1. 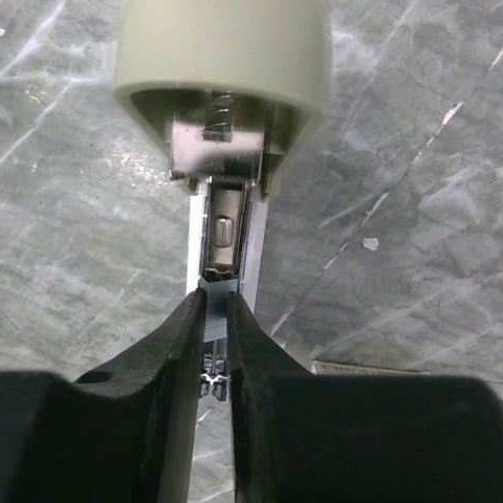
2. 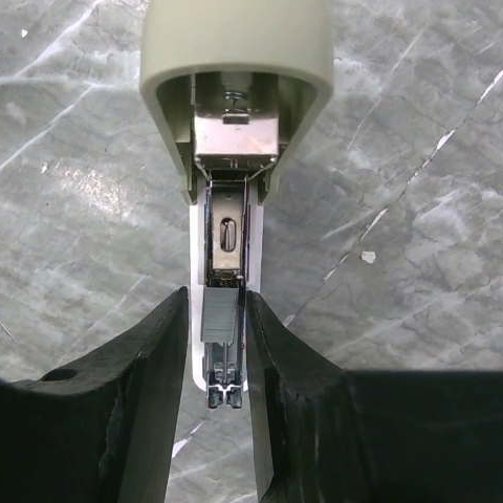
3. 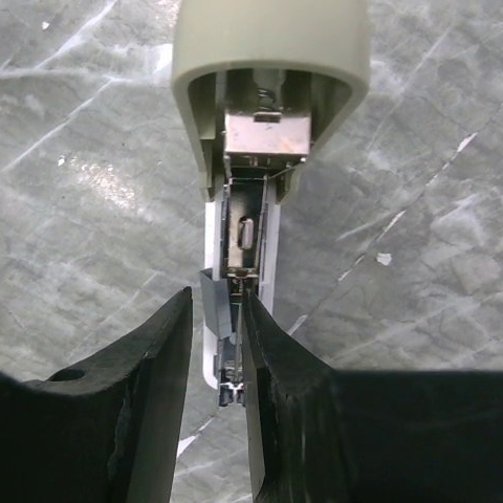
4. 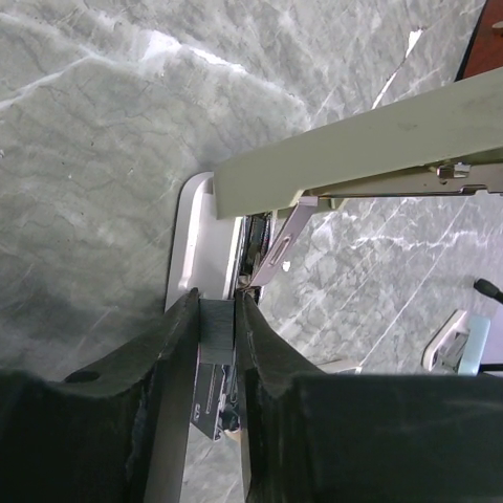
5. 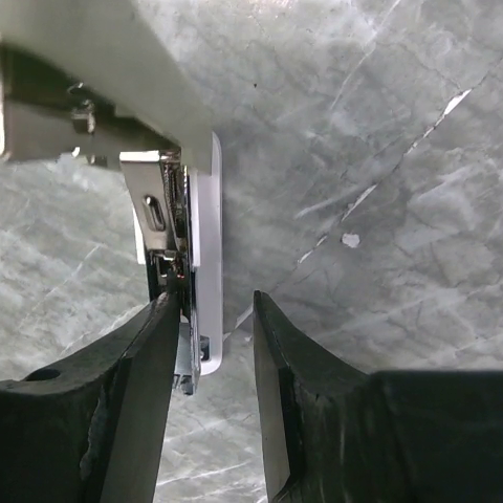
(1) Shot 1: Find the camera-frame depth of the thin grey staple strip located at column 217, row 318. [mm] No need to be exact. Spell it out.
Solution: One hundred fifty-one millimetres.
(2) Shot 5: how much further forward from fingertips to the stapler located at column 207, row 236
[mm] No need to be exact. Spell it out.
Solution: Fifteen millimetres.
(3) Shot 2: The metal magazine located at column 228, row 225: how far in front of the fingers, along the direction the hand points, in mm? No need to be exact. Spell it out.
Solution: Twelve millimetres.
